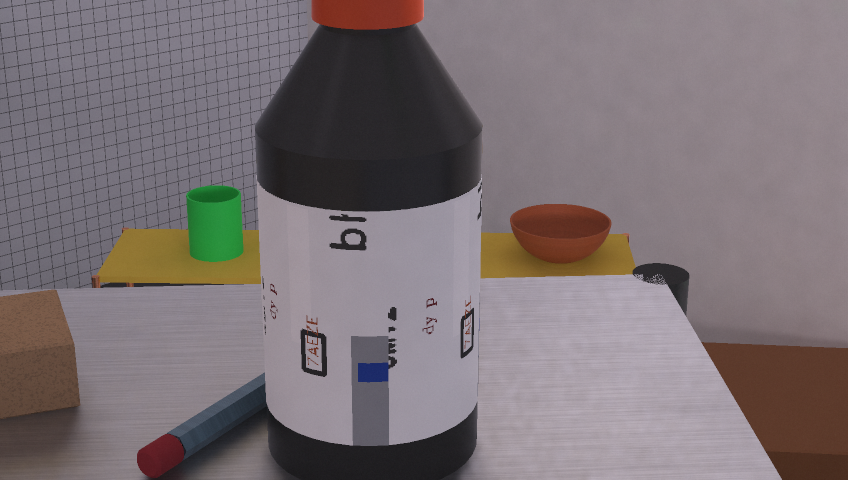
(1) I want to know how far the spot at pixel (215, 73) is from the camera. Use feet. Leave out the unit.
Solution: 14.2
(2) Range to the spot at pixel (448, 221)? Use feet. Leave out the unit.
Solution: 1.2
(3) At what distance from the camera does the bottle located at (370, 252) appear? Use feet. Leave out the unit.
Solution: 1.2
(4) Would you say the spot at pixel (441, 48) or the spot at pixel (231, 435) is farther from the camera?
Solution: spot at pixel (441, 48)
